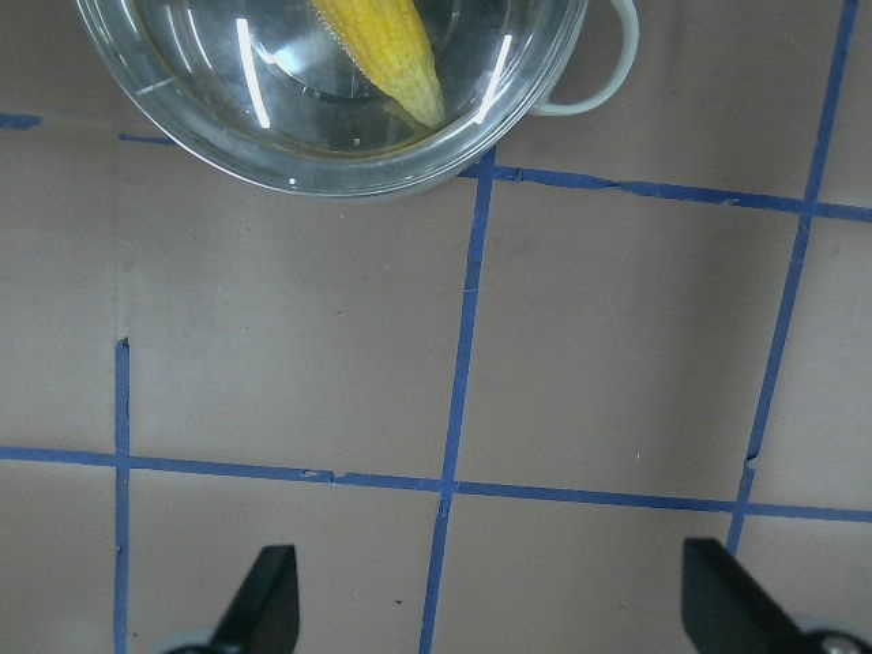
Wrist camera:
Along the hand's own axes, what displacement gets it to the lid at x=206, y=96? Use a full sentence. Move the gripper 140 millimetres left, 167 millimetres up and 202 millimetres forward.
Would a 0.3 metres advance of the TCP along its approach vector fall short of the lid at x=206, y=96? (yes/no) No
